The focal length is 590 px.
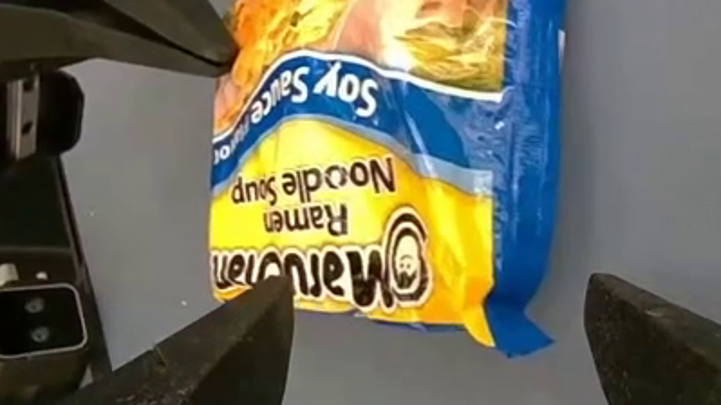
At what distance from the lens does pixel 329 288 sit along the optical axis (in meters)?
0.153

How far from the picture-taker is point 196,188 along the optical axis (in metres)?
0.270

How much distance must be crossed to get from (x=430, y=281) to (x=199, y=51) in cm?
11.7

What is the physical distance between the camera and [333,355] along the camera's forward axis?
0.194 m

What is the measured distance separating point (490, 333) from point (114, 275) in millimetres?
260

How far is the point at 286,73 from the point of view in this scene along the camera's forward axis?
17.4cm

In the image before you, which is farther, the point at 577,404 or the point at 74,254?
the point at 74,254

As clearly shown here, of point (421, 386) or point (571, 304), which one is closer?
point (571, 304)

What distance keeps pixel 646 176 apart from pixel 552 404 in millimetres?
57

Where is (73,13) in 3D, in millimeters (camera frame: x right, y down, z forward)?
(-93, -61, 198)

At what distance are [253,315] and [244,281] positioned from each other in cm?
9.6

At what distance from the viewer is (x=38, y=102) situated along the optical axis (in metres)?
0.239

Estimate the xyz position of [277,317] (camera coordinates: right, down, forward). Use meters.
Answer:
(-0.013, 0.018, 0.095)

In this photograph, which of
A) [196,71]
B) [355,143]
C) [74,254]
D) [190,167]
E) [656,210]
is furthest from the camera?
[74,254]

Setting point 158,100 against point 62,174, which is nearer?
point 158,100

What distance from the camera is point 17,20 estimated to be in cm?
19.8

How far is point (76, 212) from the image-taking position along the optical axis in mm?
377

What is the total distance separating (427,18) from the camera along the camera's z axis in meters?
0.138

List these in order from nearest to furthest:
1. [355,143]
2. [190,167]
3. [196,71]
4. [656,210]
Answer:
[656,210] → [355,143] → [196,71] → [190,167]

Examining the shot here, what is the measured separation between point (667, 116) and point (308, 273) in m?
0.095

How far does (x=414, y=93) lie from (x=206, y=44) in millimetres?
89

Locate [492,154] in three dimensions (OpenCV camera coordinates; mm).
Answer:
(29, -10, 126)

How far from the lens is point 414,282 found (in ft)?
0.440
